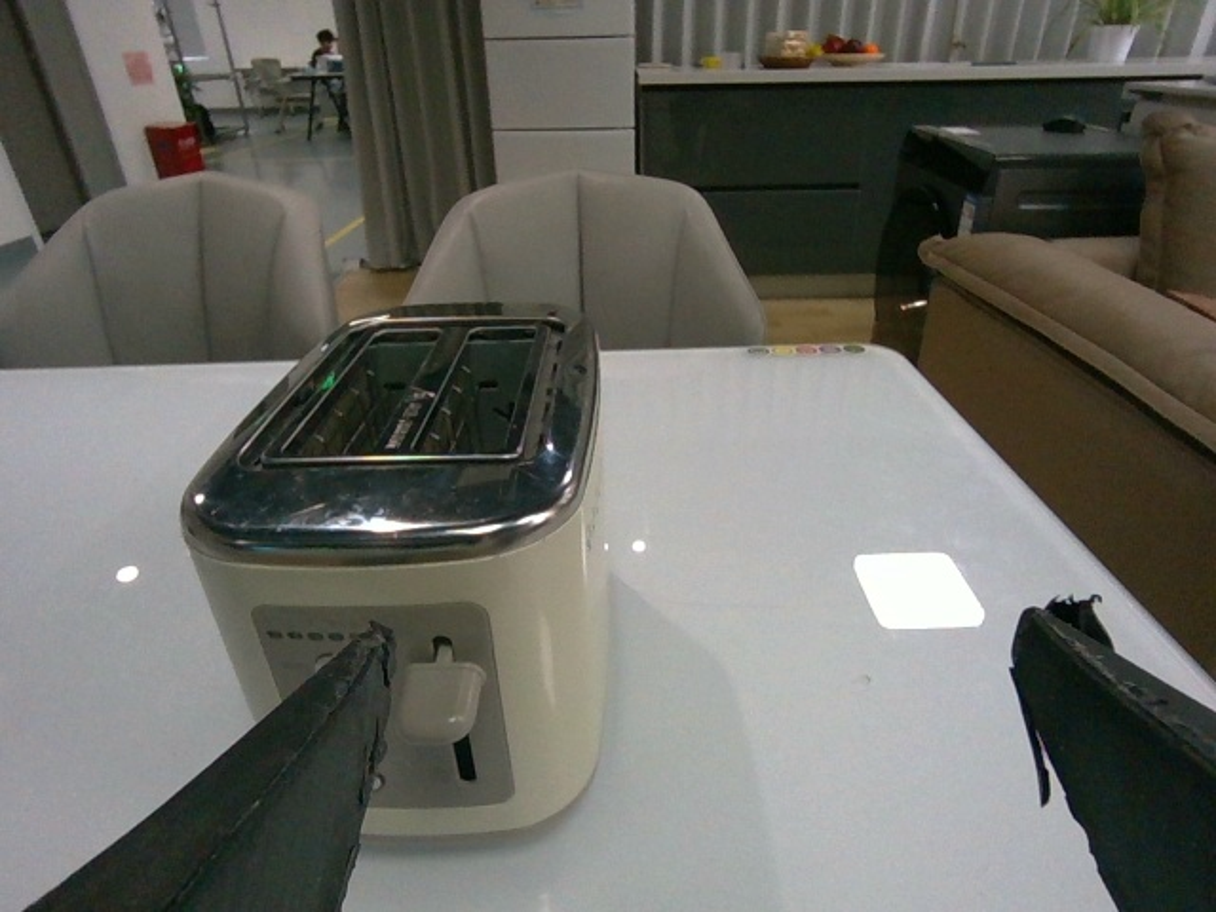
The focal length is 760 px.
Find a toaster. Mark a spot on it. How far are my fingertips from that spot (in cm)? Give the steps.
Where the fingertips would meet: at (668, 635), depth ≈ 10.0 cm
Toaster: at (411, 570), depth ≈ 24.9 cm
Forward = object depth - fingertip depth = 24.9 - 10.0 = 14.9 cm
Right of the fingertips ≈ -7.3 cm
Down from the fingertips ≈ 1.2 cm
Total distance = √(forward² + right² + down²) = √(14.9² + (-7.3)² + 1.2²) = 16.6 cm
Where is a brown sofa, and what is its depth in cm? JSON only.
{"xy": [1082, 361], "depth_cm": 119.1}
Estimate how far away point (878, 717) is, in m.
0.418
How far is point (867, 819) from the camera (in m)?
0.364
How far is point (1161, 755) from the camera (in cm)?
7.5
